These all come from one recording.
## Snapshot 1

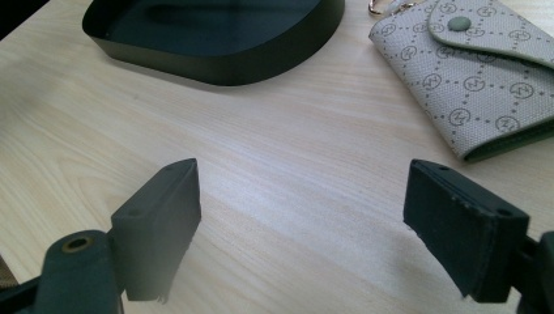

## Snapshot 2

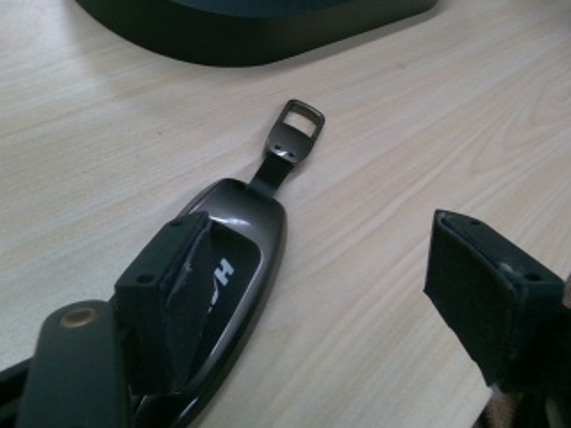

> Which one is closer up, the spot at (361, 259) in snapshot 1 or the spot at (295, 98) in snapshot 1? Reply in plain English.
Pretty sure it's the spot at (361, 259) in snapshot 1.
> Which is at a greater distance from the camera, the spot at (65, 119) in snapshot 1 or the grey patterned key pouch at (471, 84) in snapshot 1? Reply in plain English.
The spot at (65, 119) in snapshot 1 is further away.
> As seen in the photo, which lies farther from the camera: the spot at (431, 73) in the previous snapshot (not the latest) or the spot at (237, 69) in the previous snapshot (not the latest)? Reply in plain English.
The spot at (237, 69) in the previous snapshot (not the latest) is the farther one.
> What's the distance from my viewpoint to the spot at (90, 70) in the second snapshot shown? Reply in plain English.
The camera is 16.9 centimeters from the spot at (90, 70) in the second snapshot shown.
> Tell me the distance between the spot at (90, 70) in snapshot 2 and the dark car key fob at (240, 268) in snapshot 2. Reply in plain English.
It comes to 11.3 centimeters.
